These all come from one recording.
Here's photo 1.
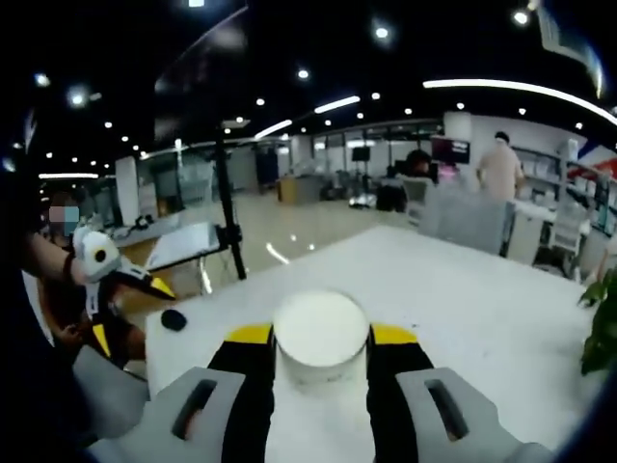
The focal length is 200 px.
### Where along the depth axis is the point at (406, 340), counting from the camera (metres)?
Looks like 0.09 m.

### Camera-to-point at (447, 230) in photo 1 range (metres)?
That's 0.87 m.

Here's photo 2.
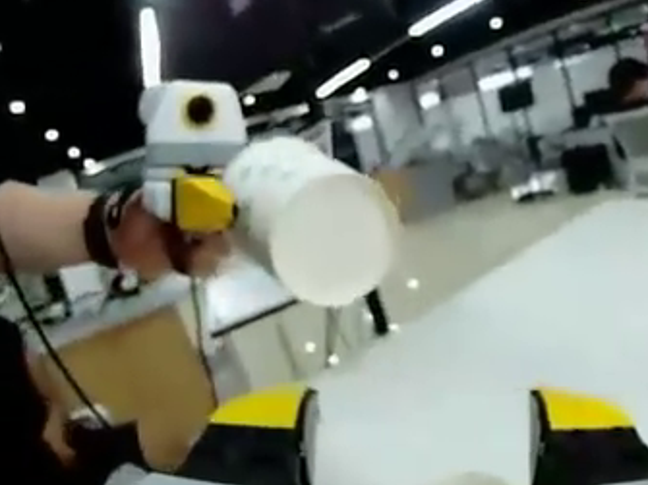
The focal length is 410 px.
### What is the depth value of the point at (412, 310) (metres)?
2.78 m from the camera.

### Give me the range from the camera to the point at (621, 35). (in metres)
It's about 3.71 m away.

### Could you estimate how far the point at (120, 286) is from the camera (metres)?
Close to 2.09 m.

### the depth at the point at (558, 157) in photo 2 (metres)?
4.40 m or so.

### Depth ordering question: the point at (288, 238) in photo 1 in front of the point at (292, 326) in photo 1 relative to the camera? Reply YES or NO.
NO.

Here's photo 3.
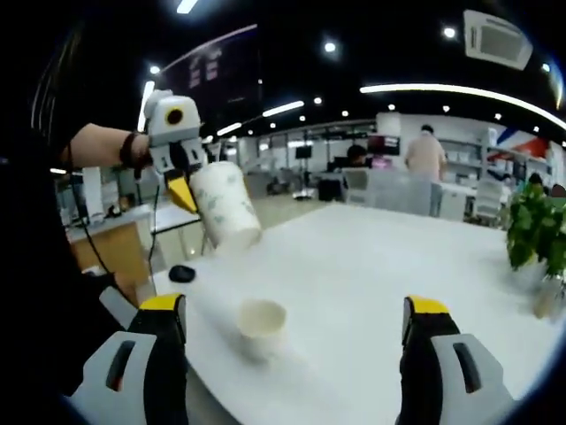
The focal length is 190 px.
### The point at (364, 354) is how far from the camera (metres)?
0.24 m or so.

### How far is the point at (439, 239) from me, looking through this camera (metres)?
I'd say 0.62 m.

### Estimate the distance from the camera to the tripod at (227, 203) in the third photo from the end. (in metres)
Around 0.70 m.

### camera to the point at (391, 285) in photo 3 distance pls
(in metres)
0.41 m.

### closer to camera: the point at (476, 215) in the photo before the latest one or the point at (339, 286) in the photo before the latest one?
Going with the point at (339, 286) in the photo before the latest one.

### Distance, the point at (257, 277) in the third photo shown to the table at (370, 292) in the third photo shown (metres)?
Somewhere around 0.30 m.

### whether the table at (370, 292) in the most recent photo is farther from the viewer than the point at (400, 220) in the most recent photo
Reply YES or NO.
NO.

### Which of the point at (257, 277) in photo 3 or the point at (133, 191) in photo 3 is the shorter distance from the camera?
The point at (257, 277) in photo 3, by the look of it.

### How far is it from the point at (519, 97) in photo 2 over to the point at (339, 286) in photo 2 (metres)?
It's about 5.08 m.

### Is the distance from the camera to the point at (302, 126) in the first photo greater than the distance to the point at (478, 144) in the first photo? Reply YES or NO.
YES.

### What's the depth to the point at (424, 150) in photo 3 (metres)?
About 1.81 m.

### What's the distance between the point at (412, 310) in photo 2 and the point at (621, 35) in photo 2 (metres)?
Approximately 4.48 m.

